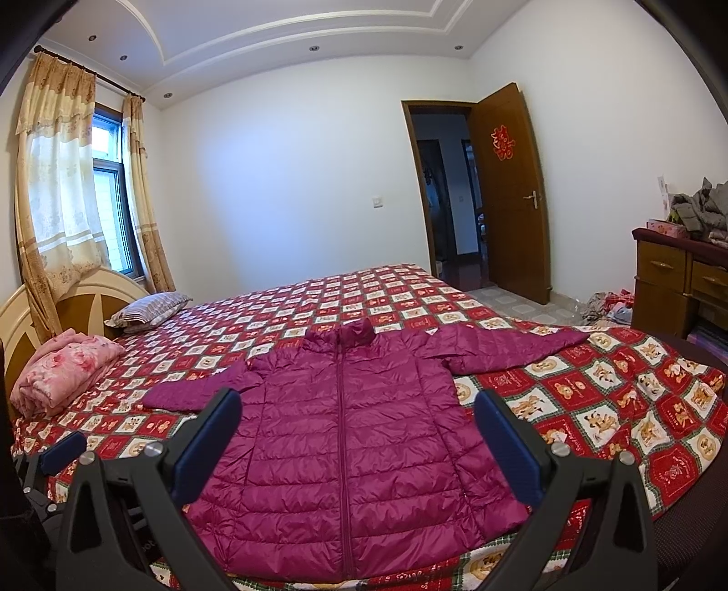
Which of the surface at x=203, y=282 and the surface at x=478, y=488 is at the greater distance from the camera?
the surface at x=203, y=282
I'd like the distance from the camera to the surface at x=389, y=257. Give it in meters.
about 2.34 metres
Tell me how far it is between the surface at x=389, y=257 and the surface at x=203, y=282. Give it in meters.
about 1.63 metres
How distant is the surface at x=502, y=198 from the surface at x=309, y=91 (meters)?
about 1.92 metres
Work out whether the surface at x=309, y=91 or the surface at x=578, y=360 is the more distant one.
the surface at x=309, y=91
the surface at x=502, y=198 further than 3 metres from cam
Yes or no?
no
